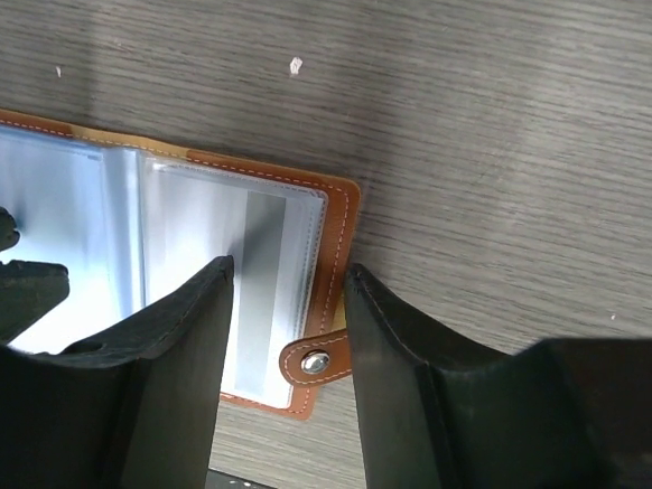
distance gripper fingertips→the brown card holder at pixel (x=342, y=191)? I need it in inches.
Answer: 1.3
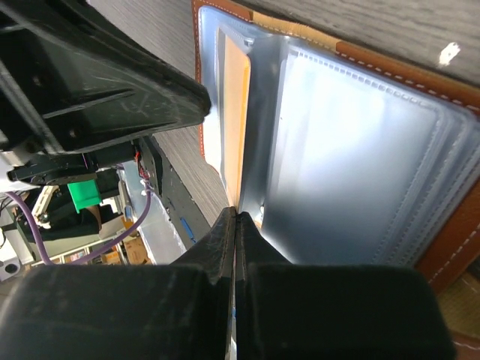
distance gripper fingertips→the brown cover at pixel (x=454, y=249)? I need it in inches.
Answer: 3.7
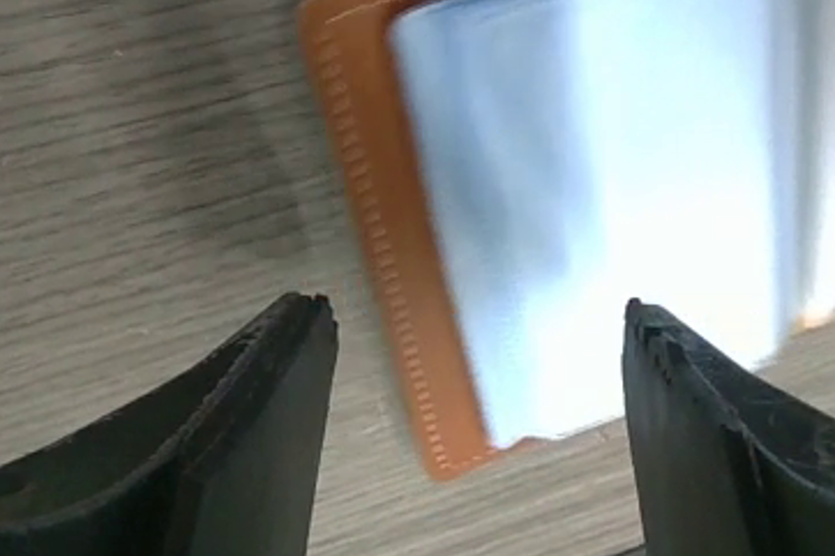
distance gripper fingertips→the brown card holder at pixel (x=344, y=19)? I need it in inches.
Answer: 2.0
